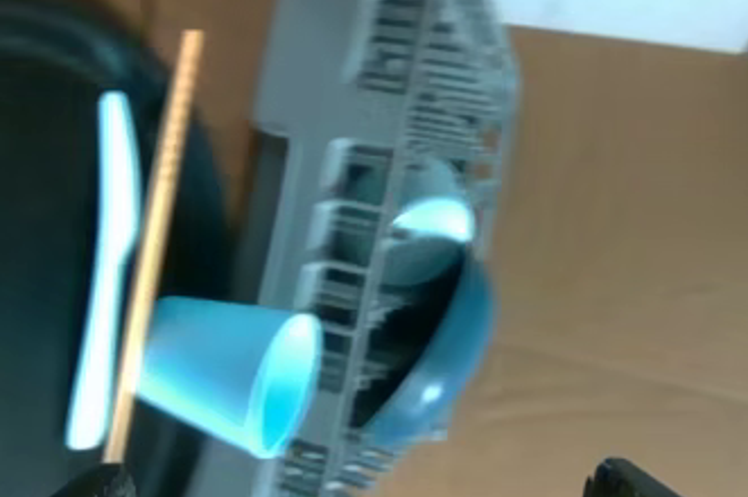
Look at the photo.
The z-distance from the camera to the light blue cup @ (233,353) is 0.360 meters.
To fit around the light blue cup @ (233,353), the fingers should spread 0.066 meters.
